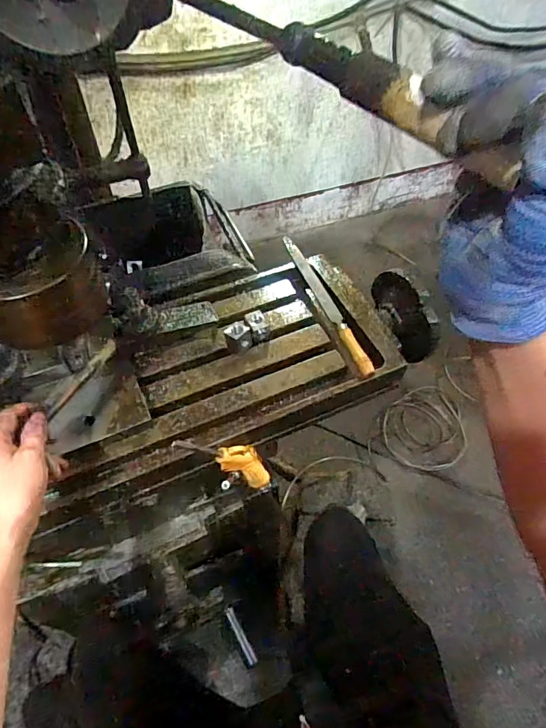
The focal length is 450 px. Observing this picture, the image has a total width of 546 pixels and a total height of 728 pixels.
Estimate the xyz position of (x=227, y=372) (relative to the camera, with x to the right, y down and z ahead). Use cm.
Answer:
(-5.9, 1.1, 57.7)

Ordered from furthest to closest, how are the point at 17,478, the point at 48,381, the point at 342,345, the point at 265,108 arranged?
the point at 265,108 > the point at 342,345 > the point at 48,381 > the point at 17,478

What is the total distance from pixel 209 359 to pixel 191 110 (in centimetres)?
127.4

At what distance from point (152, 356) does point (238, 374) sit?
0.376 ft

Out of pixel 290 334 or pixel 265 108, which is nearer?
pixel 290 334

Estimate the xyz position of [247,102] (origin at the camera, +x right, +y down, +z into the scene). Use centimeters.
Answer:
(-9.1, -92.0, 157.5)

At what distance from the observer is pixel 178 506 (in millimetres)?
641

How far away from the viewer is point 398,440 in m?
1.480

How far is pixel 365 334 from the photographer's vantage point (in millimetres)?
618

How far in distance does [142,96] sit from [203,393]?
50.40 inches

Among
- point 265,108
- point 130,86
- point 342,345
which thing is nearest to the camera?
point 342,345

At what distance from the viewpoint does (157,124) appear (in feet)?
4.923

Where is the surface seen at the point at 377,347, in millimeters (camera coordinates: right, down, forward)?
(142, -22, 605)

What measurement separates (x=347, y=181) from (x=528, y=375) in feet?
6.423

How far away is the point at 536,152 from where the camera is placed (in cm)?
15.6

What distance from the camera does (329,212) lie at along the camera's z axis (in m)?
2.122

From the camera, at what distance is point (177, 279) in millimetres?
656

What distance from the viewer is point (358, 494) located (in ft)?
4.012

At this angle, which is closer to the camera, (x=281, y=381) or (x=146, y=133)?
(x=281, y=381)

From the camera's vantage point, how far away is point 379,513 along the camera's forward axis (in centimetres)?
117.5

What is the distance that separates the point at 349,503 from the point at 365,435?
0.345 meters

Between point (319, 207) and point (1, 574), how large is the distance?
6.552 feet

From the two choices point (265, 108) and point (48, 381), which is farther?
point (265, 108)
